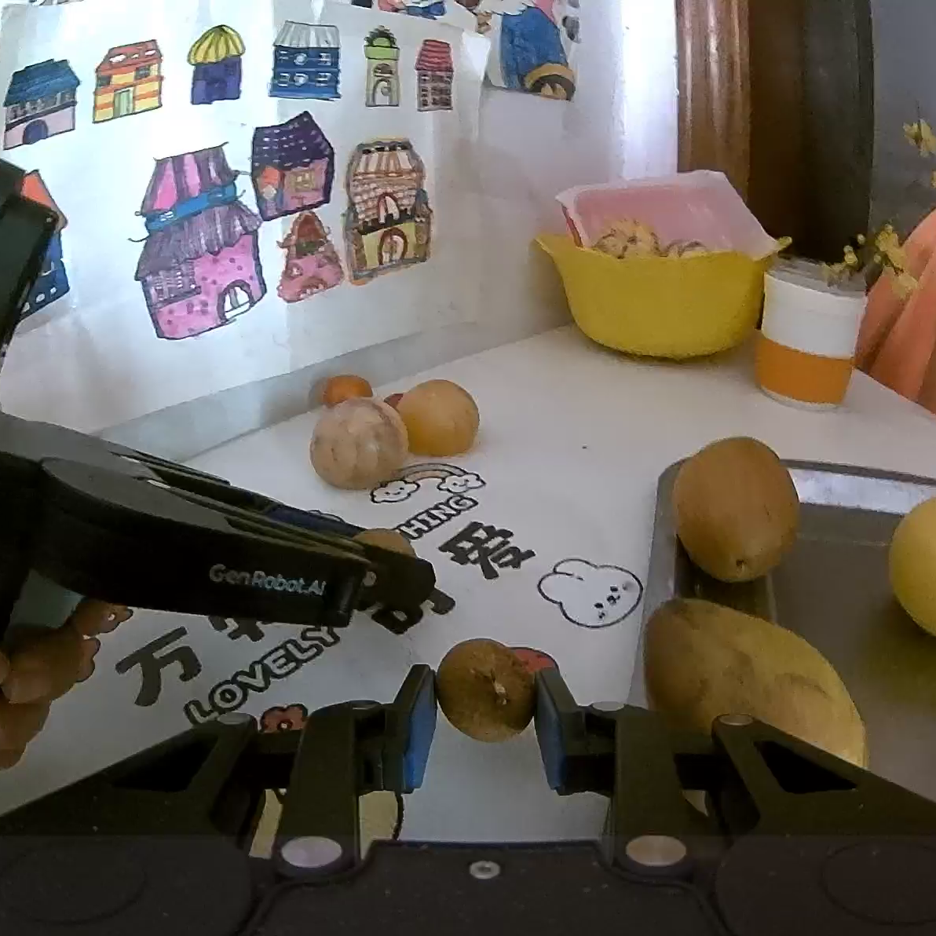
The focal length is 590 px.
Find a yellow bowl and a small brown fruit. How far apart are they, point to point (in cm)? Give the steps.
Yellow bowl: pixel (655, 306), depth ~ 41.0 cm
Small brown fruit: pixel (484, 685), depth ~ 13.0 cm
Difference in the image plane ~ 24.8 cm
Depth difference = 41.0 - 13.0 = 28.0 cm
Total distance = sqrt(difference in the image plane**2 + depth difference**2) = sqrt(24.8**2 + 28.0**2) = 37.4 cm
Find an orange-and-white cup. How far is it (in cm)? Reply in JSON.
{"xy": [812, 320], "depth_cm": 35.4}
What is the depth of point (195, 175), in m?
0.257
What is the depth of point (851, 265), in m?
0.313
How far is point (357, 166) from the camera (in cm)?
33.0
